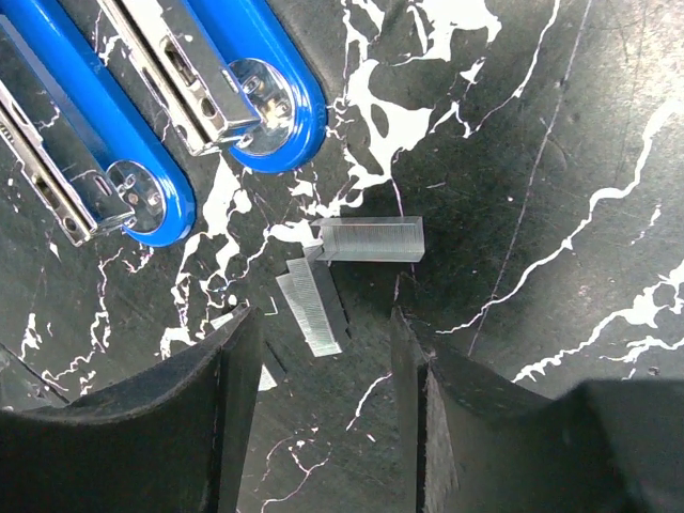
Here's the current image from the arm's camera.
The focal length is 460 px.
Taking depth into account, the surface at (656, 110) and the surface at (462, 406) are 95 mm apart.
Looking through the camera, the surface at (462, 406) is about 64 mm away.
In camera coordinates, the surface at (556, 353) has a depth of 145 mm.
